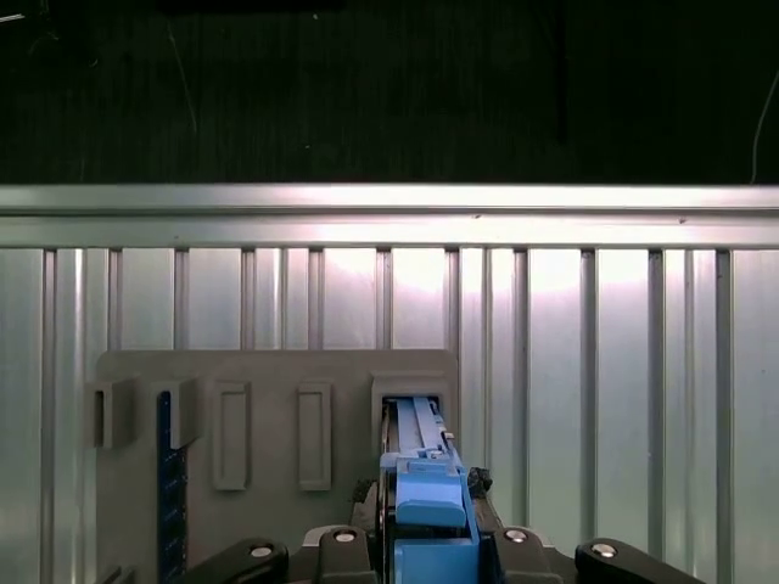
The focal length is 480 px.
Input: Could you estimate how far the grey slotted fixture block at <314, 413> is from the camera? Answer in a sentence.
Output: The camera is 10.4 inches from the grey slotted fixture block at <314, 413>.
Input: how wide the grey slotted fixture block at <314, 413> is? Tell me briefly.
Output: Just about 0.7 inches.
